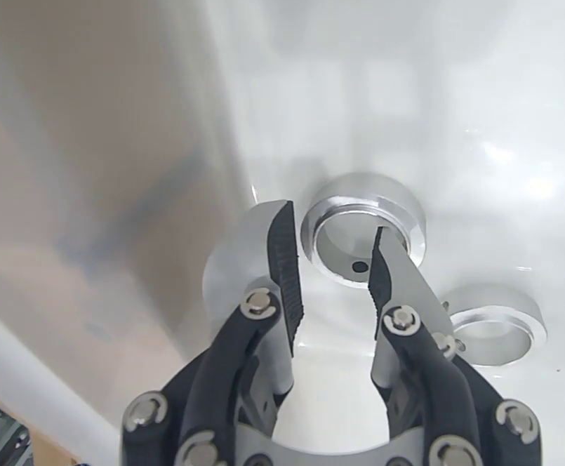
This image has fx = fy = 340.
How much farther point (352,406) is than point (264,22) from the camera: 0.125 meters.
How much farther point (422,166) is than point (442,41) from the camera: 0.024 meters.
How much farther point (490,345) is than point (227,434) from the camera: 0.085 meters.
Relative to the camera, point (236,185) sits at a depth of 0.141 meters.
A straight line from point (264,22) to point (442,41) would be 0.054 meters long.
